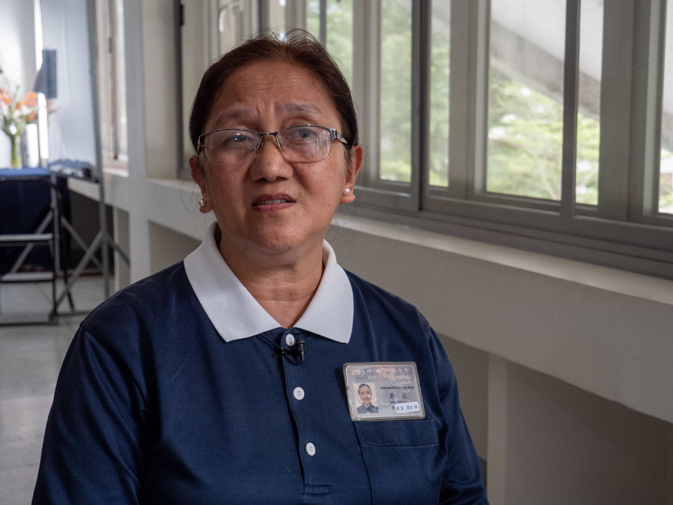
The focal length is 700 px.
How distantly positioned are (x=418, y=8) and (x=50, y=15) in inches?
175

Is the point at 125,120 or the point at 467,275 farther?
the point at 125,120

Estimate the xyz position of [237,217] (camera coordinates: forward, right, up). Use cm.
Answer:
(111, -16, 5)

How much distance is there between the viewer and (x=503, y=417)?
72.8 inches

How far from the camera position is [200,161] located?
1212 mm

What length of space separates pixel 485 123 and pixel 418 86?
29 centimetres

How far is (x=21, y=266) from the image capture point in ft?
25.4

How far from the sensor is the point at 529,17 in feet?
6.25

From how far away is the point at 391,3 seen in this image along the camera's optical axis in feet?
8.32

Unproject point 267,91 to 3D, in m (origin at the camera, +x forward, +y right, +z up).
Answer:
(1.13, -0.11, 0.26)

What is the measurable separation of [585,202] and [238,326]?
1049 mm

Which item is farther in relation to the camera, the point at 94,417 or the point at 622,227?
the point at 622,227

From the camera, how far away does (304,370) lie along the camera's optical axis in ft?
3.55

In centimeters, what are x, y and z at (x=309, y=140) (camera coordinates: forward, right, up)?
(112, -4, 18)

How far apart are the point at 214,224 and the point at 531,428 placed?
1.07m

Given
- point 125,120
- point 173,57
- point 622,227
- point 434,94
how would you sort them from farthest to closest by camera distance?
1. point 125,120
2. point 173,57
3. point 434,94
4. point 622,227

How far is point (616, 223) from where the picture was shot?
162 centimetres

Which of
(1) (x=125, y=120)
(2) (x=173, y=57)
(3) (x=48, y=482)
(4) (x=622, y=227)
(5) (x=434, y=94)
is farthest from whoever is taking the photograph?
(1) (x=125, y=120)

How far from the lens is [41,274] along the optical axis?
5969mm

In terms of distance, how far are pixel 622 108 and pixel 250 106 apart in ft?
2.99

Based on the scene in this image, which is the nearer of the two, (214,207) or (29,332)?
(214,207)

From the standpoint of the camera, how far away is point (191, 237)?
4773 millimetres

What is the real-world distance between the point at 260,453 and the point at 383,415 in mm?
210
